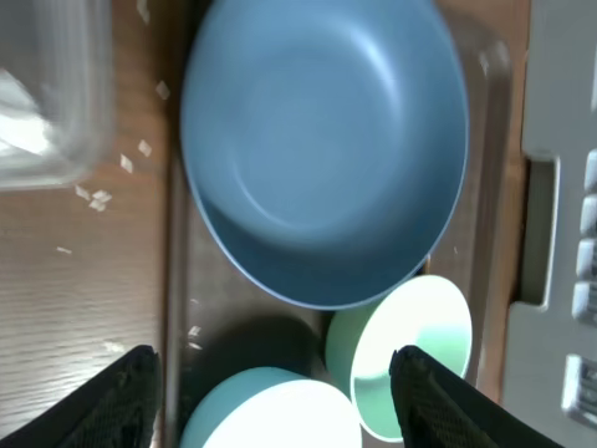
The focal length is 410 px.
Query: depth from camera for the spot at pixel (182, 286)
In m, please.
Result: 0.238
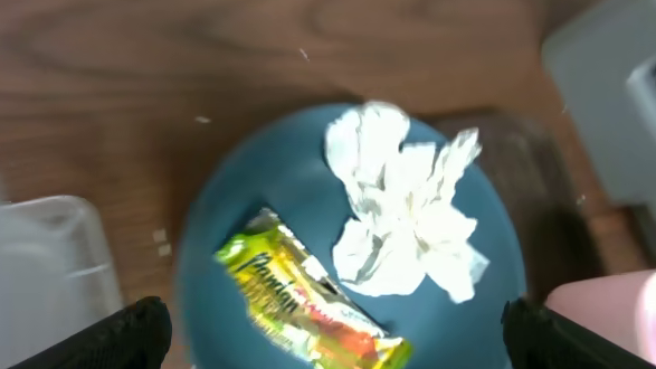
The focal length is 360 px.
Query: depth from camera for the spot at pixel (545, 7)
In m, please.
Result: 0.370
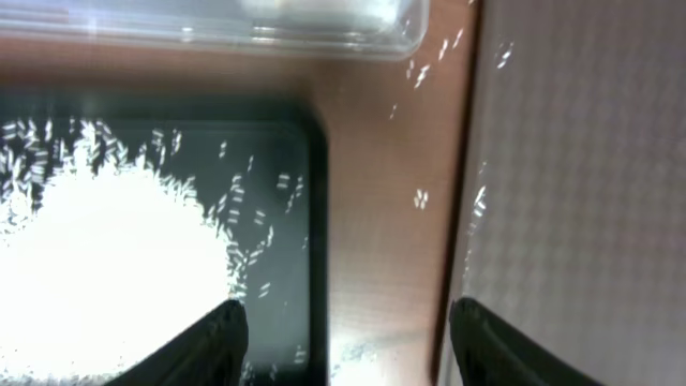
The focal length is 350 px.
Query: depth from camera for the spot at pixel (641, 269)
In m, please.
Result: 0.258
